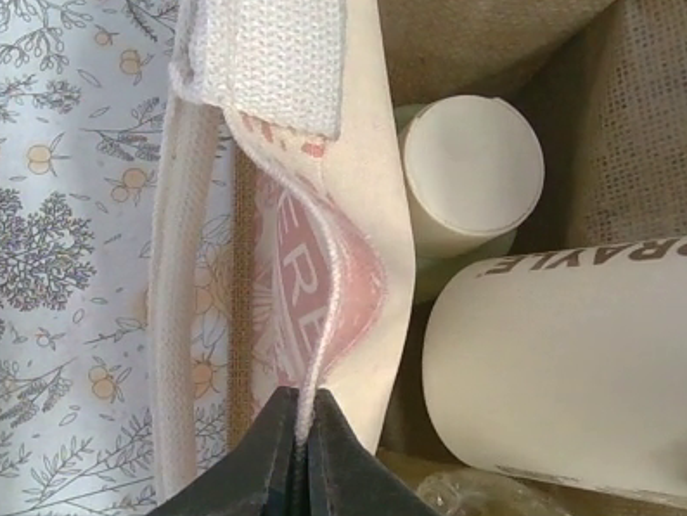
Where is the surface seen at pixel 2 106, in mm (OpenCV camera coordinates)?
(-169, -75, 332)

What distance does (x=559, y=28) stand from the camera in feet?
0.771

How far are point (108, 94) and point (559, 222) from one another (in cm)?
23.2

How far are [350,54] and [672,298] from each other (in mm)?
89

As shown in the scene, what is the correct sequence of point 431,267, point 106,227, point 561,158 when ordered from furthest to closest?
point 106,227, point 561,158, point 431,267

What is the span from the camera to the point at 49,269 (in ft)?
1.058

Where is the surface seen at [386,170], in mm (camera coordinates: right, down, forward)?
(11, -22, 172)

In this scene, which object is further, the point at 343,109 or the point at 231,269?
the point at 231,269

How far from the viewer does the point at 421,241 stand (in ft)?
0.710

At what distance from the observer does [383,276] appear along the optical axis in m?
0.160

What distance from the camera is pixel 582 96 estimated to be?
0.241m

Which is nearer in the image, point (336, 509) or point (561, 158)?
point (336, 509)

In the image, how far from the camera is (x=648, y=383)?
14.7 centimetres

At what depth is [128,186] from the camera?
340 millimetres

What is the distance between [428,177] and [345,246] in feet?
0.243

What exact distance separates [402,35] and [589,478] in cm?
14.9

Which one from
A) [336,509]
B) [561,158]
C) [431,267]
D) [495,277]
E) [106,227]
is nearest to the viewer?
[336,509]

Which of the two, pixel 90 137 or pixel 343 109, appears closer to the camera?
pixel 343 109

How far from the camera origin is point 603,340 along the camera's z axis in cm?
15.8

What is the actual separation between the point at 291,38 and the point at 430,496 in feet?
0.442

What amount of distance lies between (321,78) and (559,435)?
0.104 m

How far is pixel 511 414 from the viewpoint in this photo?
0.179m

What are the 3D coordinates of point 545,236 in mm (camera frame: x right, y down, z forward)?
(76, -8, 258)
